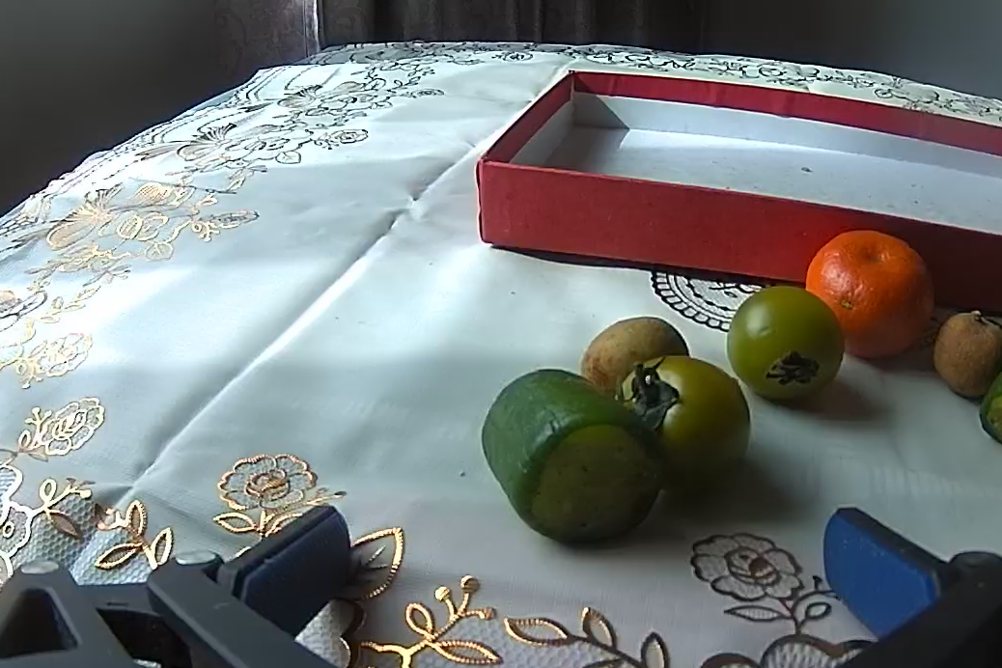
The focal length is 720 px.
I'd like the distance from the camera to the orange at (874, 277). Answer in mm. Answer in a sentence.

The orange at (874, 277) lies at roughly 217mm from the camera.

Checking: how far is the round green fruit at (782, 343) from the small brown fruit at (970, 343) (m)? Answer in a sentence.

The distance of the round green fruit at (782, 343) from the small brown fruit at (970, 343) is about 0.066m.

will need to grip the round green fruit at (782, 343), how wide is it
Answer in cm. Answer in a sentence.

In reality, the round green fruit at (782, 343) is 3.3cm wide.

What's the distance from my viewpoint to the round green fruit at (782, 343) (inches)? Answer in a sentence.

The z-distance from the camera to the round green fruit at (782, 343) is 7.7in.

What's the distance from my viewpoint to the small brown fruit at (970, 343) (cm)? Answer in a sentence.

Along the camera's viewing axis, the small brown fruit at (970, 343) is 20.3cm out.

